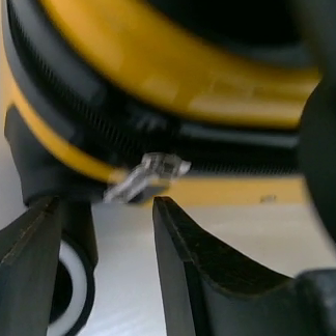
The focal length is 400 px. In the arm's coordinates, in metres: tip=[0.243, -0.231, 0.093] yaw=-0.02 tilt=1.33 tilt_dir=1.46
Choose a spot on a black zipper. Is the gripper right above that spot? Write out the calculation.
Black zipper: pixel (72, 86)
Spot straight below the gripper: (101, 203)
Offset right in the image ≈ -0.022 m
Offset up in the image ≈ 0.019 m
Image right, in the arm's axes = (cos(yaw), sin(yaw)) = (cos(-0.02), sin(-0.02)) = (1.000, -0.020)
Image up, in the arm's axes = (-sin(yaw), cos(yaw)) = (0.020, 1.000)
Move = offset right × image right + offset up × image up = -0.022 × (1.000, -0.020) + 0.019 × (0.020, 1.000) = (-0.022, 0.019) m
Goal = tip + move = (0.243, -0.231) + (-0.022, 0.019) = (0.221, -0.212) m
Length of the move = √((-0.022)² + 0.019²) = 0.029 m
Lined up (within 0.02 m)? 0.029 ≥ 0.02, so no
